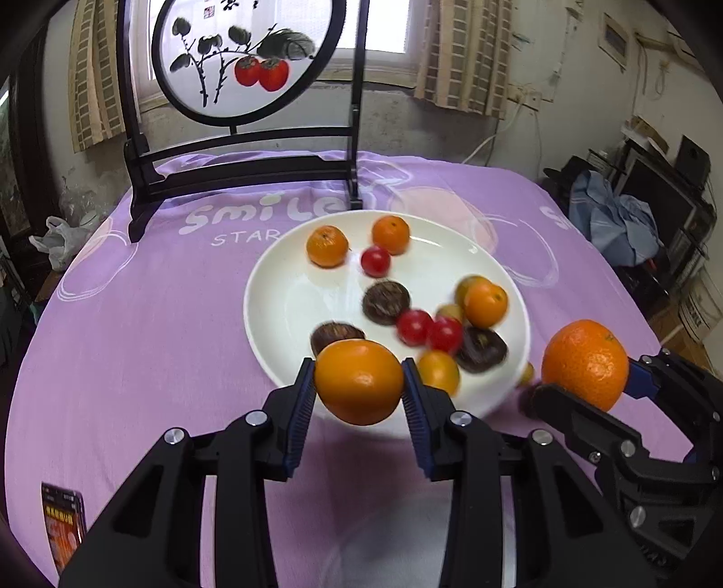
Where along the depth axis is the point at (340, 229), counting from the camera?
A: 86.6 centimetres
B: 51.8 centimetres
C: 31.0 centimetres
C: 31.0 centimetres
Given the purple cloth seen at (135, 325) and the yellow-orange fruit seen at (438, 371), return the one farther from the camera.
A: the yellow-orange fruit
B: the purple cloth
B: the purple cloth
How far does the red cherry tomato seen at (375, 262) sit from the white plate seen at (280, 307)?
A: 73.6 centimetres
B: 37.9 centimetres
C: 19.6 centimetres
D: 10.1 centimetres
D: 10.1 centimetres
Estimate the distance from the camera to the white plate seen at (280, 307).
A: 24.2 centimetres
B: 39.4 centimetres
A: 24.2 centimetres
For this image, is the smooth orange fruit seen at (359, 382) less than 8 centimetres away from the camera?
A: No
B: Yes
A: No
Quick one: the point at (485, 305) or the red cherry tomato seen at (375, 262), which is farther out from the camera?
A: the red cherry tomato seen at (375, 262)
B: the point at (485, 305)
A: the red cherry tomato seen at (375, 262)
